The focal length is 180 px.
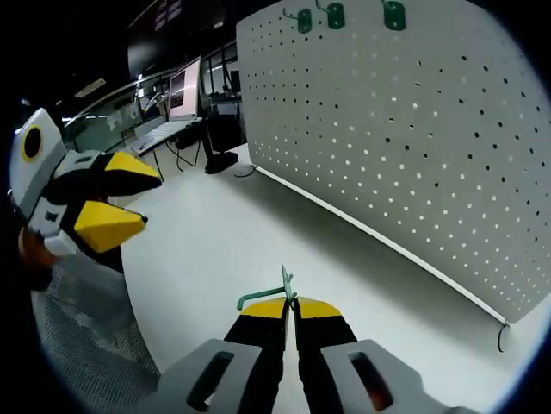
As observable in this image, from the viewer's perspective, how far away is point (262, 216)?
1.043 ft

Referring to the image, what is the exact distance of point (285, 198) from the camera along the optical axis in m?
0.35

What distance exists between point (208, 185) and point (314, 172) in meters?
0.26

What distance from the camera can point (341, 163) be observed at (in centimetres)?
25.4

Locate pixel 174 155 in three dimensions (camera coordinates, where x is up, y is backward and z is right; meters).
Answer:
(1.028, -2.760, -2.054)

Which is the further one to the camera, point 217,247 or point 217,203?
point 217,203

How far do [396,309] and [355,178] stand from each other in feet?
0.63

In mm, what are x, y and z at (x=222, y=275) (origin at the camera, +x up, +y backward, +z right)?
(-88, -231, -89)

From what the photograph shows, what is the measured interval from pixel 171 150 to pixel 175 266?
356.6 centimetres

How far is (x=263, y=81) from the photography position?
0.27 metres

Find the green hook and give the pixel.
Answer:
[287,283]

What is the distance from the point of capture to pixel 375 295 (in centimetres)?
19.7

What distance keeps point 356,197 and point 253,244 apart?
0.573ft

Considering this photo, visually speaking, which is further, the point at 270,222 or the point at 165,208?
the point at 165,208

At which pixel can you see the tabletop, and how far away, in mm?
(224, 251), 264 mm

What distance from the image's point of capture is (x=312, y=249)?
10.29 inches

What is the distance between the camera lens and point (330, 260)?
0.807 feet

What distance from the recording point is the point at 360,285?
8.34 inches

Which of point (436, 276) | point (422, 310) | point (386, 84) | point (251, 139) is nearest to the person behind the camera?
point (386, 84)
